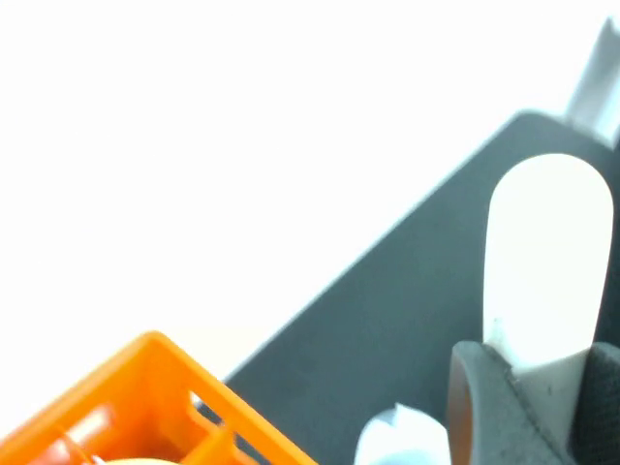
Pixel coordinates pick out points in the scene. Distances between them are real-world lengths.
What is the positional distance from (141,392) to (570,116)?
84.9 cm

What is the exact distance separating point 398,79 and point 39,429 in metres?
0.327

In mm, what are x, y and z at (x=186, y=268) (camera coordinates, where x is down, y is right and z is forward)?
(17, -71, 347)

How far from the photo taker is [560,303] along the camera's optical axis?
0.376 ft

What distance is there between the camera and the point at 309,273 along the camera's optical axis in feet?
1.668

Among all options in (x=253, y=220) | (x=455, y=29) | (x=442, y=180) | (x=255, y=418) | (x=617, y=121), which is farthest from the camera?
(x=617, y=121)

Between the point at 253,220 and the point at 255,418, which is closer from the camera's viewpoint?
the point at 255,418

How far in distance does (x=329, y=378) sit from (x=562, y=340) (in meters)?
0.385

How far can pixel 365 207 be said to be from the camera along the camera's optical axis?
52.9 centimetres

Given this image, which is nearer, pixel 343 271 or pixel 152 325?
pixel 152 325

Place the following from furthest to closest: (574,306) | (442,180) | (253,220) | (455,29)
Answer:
(442,180) → (455,29) → (253,220) → (574,306)

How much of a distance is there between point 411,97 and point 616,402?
405 mm

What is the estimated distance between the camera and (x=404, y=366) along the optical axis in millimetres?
500

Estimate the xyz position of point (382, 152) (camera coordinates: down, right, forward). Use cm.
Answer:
(-7.4, 6.4, 49.1)

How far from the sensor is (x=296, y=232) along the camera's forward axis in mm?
443

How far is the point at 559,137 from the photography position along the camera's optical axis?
0.760 meters

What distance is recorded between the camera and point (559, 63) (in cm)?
79.5

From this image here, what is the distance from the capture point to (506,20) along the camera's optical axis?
55.2 cm

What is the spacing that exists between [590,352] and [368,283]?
0.454 metres

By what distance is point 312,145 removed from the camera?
1.276ft

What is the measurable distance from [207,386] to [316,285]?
221 millimetres

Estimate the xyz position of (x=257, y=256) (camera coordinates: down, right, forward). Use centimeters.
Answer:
(1.1, -3.5, 41.3)

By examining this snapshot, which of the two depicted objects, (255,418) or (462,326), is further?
(462,326)
